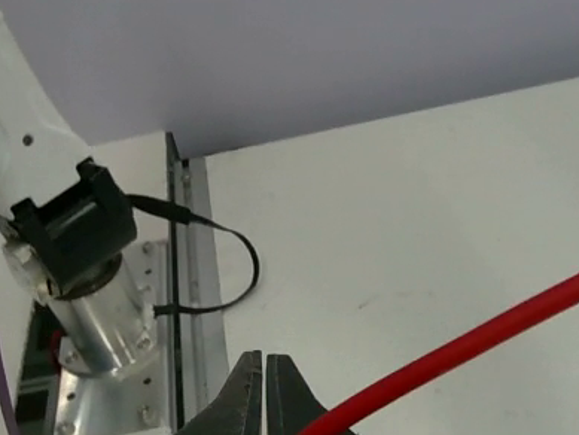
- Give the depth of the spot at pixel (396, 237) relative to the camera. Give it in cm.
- 53.3 centimetres
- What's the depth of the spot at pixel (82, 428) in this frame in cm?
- 40.5 centimetres
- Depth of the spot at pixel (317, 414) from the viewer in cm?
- 9.9 centimetres
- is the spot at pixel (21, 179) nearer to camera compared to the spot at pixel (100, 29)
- Yes
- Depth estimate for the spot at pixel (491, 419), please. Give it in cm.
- 38.6 centimetres
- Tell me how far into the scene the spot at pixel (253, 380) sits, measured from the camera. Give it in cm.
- 11.9 centimetres
